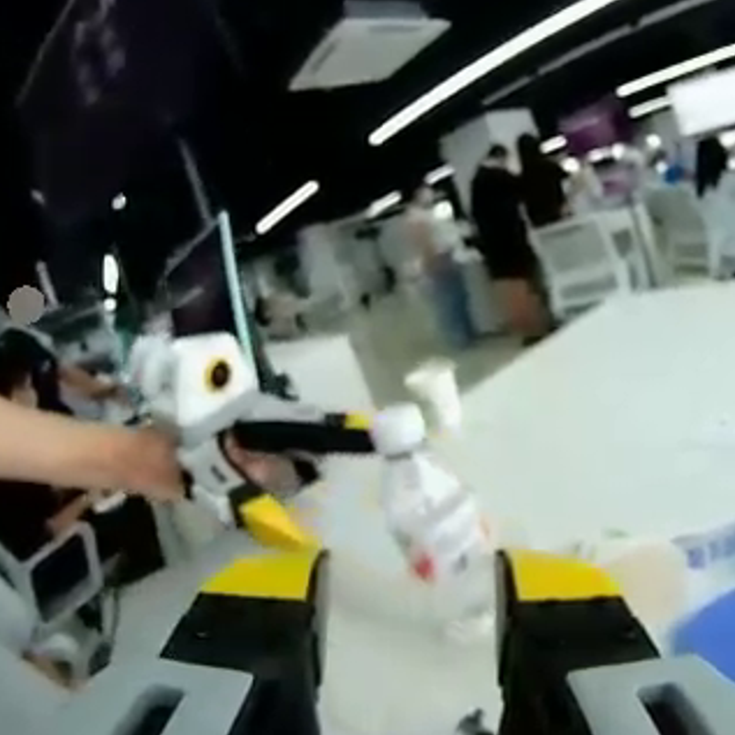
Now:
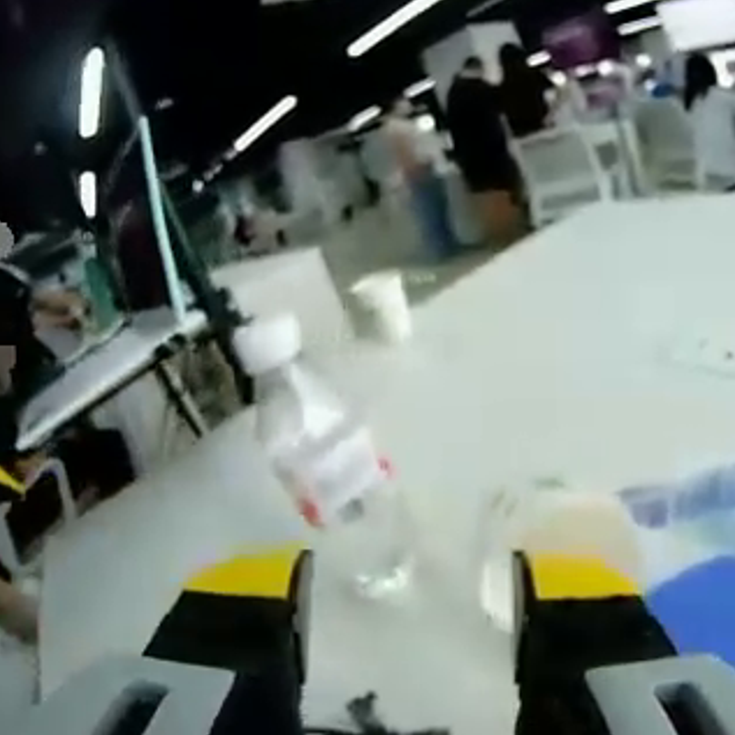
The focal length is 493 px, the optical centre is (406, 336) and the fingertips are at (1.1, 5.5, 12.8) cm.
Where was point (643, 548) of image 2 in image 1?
[687, 584]
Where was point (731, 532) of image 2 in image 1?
out of view
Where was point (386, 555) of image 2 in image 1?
[477, 602]
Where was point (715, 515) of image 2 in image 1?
out of view
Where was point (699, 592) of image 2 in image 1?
[733, 612]
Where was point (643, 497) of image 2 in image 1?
[687, 544]
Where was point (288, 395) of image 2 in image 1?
[409, 467]
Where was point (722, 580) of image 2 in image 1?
out of view
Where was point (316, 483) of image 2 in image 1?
[435, 543]
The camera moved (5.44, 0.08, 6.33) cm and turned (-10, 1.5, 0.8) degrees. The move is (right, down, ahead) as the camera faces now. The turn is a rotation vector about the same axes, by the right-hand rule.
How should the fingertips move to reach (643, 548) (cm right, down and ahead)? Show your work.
In image 1: (687, 584)
Lens distortion: too large to triangulate
Depth by eye ~ 22.4 cm
Right of the camera ~ 12.6 cm
Down from the camera ~ 11.4 cm
From the fingertips = (right, down, depth) - fingertips = (12.6, 11.4, 22.4) - (1.1, 5.5, 12.8) = (11.5, 5.9, 9.6) cm
Would closing now pinch that exact spot? no
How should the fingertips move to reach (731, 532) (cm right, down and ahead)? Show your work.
In image 1: out of view, so can't triangulate
Depth by eye ~ 19.6 cm
Right of the camera ~ 16.5 cm
Down from the camera ~ 10.0 cm
From the fingertips = (right, down, depth) - fingertips = (16.5, 10.0, 19.6) - (1.1, 5.5, 12.8) = (15.4, 4.5, 6.8) cm
Would closing now pinch that exact spot? no
